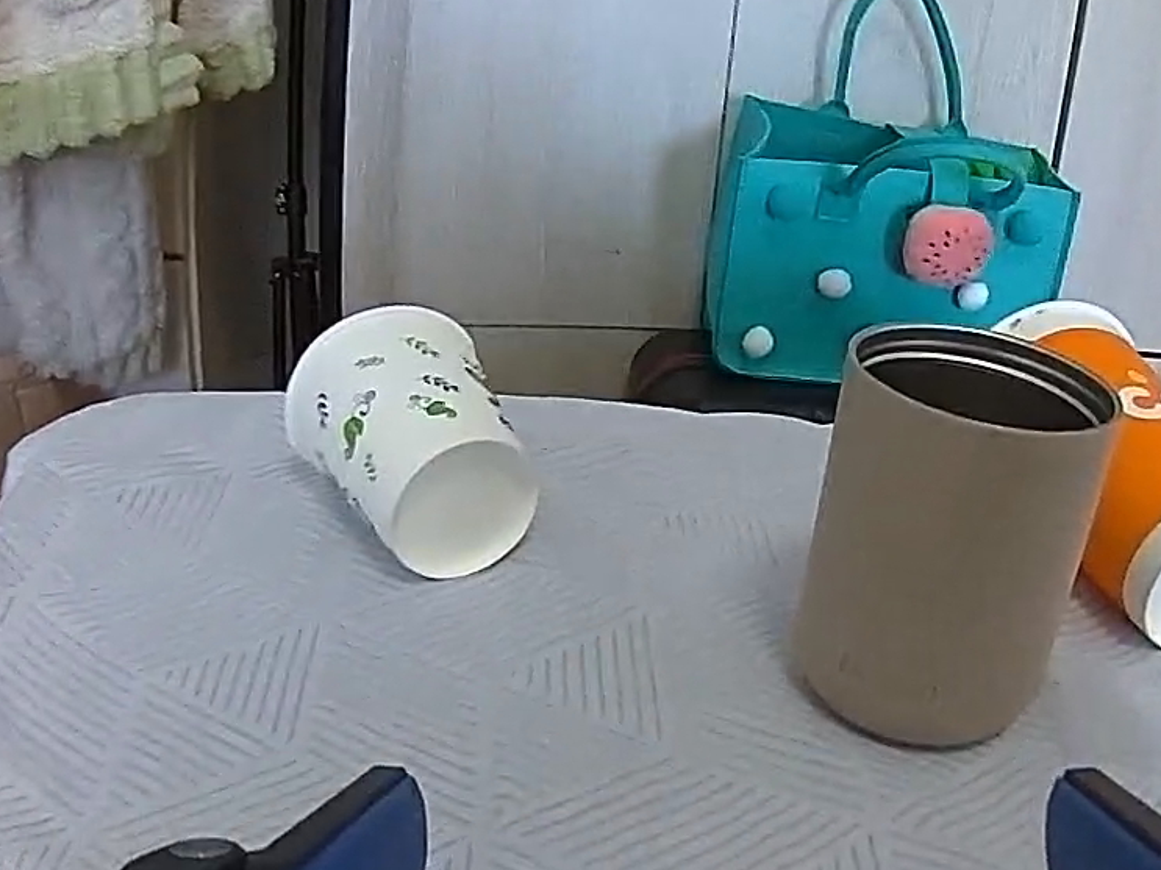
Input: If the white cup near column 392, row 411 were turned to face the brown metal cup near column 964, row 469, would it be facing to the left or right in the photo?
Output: right
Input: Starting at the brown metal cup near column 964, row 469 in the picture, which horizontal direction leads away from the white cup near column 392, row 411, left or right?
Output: right
